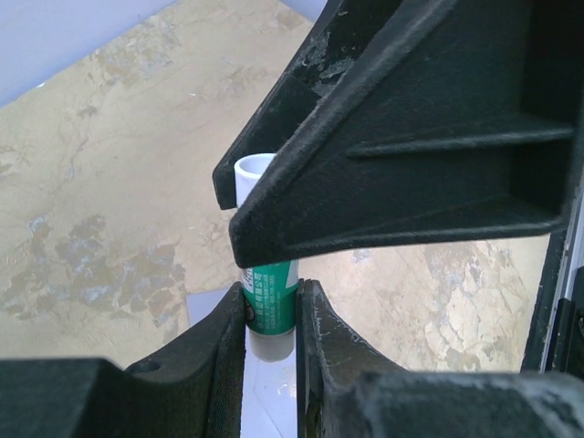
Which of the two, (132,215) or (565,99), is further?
(132,215)

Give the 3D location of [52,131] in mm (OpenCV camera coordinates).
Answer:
(-286, -104, 471)

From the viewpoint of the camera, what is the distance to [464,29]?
0.082 meters

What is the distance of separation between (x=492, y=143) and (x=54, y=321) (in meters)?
0.416

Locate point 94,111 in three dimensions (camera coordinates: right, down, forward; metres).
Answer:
(-0.250, -0.135, 0.499)

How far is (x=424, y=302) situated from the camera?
490 mm

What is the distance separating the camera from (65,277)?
1.309ft

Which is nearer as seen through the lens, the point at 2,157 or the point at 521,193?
the point at 521,193

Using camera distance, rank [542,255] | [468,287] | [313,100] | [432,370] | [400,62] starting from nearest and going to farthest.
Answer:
[400,62], [313,100], [432,370], [468,287], [542,255]

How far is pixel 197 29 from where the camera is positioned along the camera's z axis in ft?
2.021

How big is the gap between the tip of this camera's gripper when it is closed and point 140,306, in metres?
0.304

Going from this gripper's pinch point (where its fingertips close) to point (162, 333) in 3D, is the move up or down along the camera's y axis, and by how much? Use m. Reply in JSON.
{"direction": "down", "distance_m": 0.090}

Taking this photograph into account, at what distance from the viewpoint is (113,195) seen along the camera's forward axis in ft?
1.486

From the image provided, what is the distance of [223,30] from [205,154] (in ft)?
0.819

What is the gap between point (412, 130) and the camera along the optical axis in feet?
0.293

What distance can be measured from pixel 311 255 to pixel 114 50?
1.896 ft

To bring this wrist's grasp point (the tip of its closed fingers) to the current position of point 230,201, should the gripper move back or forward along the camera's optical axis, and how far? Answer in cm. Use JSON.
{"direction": "back", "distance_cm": 2.2}

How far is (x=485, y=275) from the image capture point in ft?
1.755

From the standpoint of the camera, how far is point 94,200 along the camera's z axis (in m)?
0.445

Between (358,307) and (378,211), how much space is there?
38.8cm

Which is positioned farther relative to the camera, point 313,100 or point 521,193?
point 313,100

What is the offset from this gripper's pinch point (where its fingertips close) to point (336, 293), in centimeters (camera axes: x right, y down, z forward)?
(5.7, 6.3, 31.8)

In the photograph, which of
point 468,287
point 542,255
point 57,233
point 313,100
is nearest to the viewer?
point 313,100

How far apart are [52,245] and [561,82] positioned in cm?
45.3

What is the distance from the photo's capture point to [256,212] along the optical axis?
92 mm

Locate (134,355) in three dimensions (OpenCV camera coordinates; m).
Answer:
(-0.153, 0.133, 0.381)

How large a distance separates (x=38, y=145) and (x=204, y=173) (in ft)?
0.626
